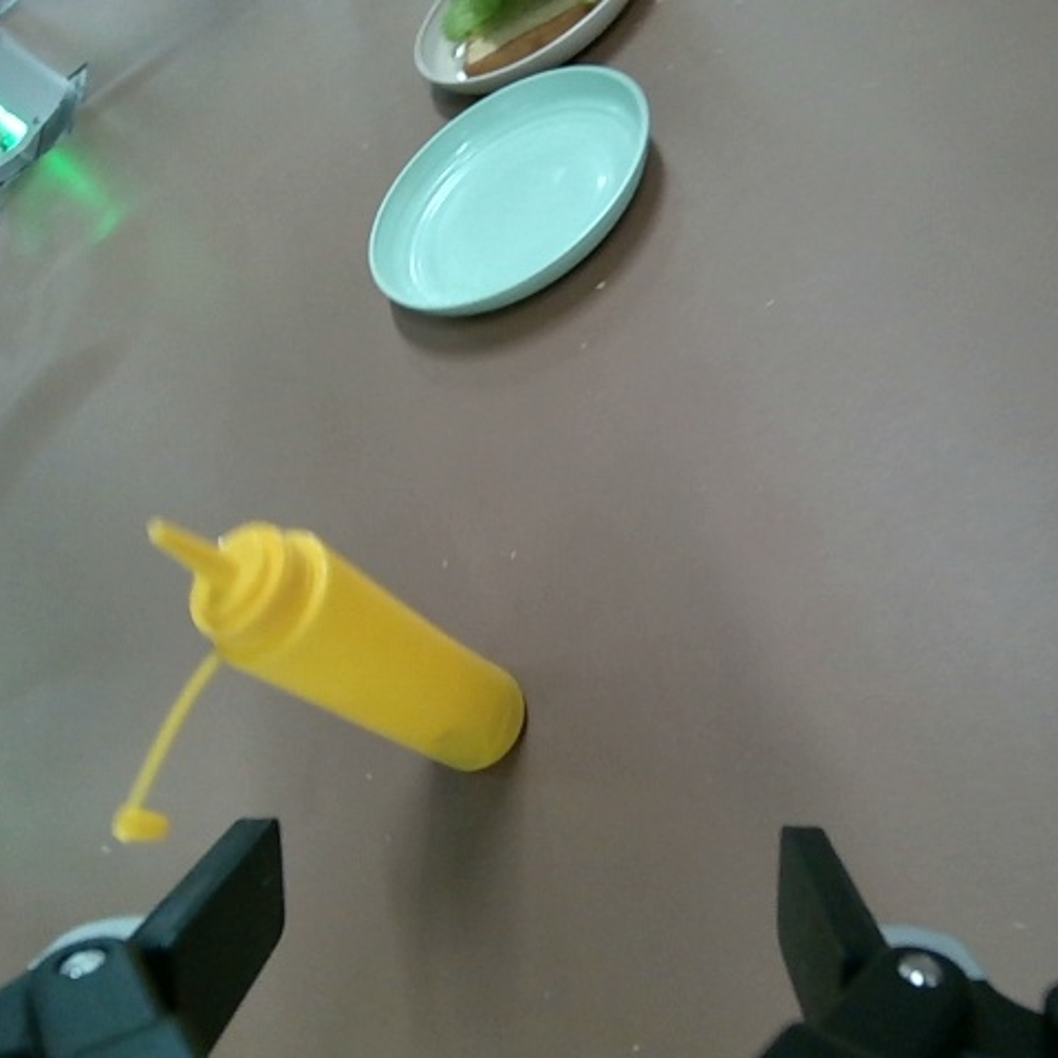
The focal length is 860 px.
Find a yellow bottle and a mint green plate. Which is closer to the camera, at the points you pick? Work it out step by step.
Yellow bottle: at (283, 607), depth ≈ 25.9 cm
Mint green plate: at (523, 186), depth ≈ 54.7 cm
Comparison: 25.9 < 54.7
Closer: yellow bottle
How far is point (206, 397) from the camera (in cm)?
60.9
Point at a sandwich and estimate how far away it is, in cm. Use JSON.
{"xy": [492, 34], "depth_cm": 63.2}
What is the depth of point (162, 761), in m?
0.455
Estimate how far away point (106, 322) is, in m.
0.741
